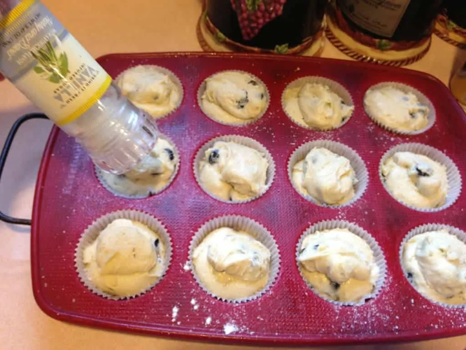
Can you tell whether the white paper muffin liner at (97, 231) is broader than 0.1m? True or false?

false

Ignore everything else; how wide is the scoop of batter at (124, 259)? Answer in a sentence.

Measured across, the scoop of batter at (124, 259) comes to 0.055m.

